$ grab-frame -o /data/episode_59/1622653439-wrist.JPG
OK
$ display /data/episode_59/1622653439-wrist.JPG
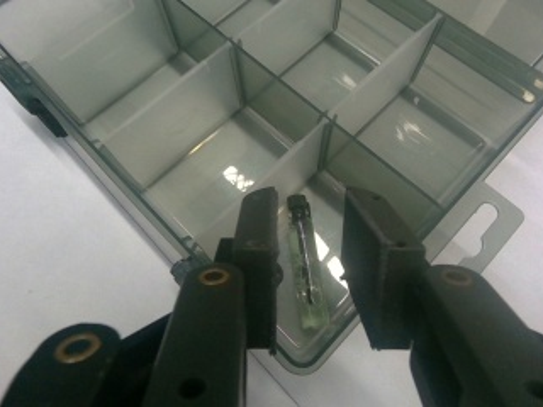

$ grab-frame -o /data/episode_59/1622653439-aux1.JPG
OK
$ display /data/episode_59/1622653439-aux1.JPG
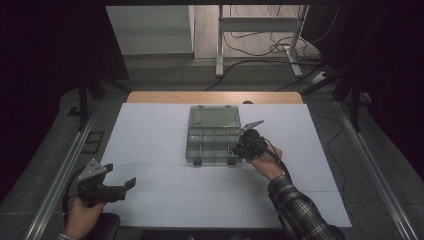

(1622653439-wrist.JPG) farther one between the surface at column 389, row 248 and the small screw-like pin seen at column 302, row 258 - The small screw-like pin seen at column 302, row 258.
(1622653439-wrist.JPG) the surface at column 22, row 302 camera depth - 14.9 centimeters.
